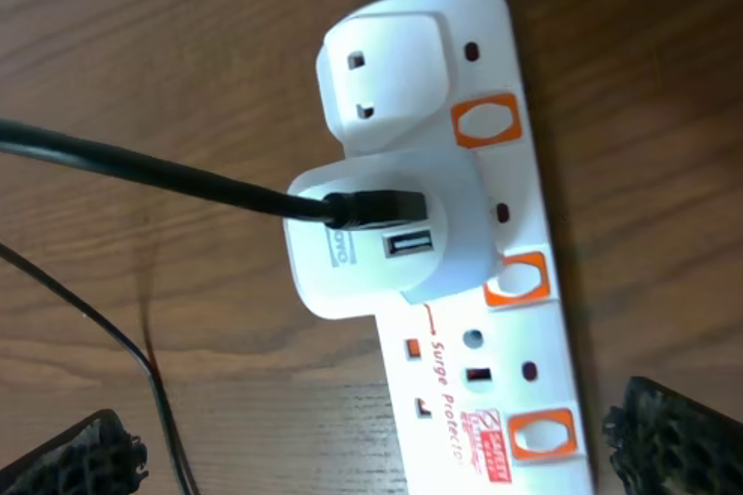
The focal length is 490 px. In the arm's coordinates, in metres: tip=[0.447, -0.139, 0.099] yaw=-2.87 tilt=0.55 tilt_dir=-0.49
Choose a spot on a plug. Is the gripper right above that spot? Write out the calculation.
Plug: pixel (366, 270)
Where the gripper would land: (453, 345)
Error right in the picture: about -0.020 m
Error up in the picture: about 0.028 m
Picture right, in the arm's axes = (cos(yaw), sin(yaw)) = (cos(-2.87), sin(-2.87)) = (-0.963, -0.268)
Picture up, in the arm's axes = (-sin(yaw), cos(yaw)) = (0.268, -0.963)
Move = error right * picture right + error up * picture up = -0.020 * (-0.963, -0.268) + 0.028 * (0.268, -0.963) = (0.027, -0.022) m
New position = tip + move = (0.447, -0.139) + (0.027, -0.022) = (0.474, -0.161) m
Length of the move = sqrt(0.027^2 + (-0.022)^2) = 0.035 m
Lined up (within 0.02 m)? 0.035 >= 0.02, so no
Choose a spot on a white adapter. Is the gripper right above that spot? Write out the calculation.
White adapter: pixel (416, 65)
Where the gripper would land: (453, 345)
Error right in the picture: about -0.012 m
Error up in the picture: about 0.097 m
Picture right, in the arm's axes = (cos(yaw), sin(yaw)) = (cos(-2.87), sin(-2.87)) = (-0.963, -0.268)
Picture up, in the arm's axes = (-sin(yaw), cos(yaw)) = (0.268, -0.963)
Move = error right * picture right + error up * picture up = -0.012 * (-0.963, -0.268) + 0.097 * (0.268, -0.963) = (0.038, -0.090) m
New position = tip + move = (0.447, -0.139) + (0.038, -0.090) = (0.485, -0.229) m
Length of the move = sqrt(0.038^2 + (-0.090)^2) = 0.098 m
Lined up (within 0.02 m)? 0.098 >= 0.02, so no
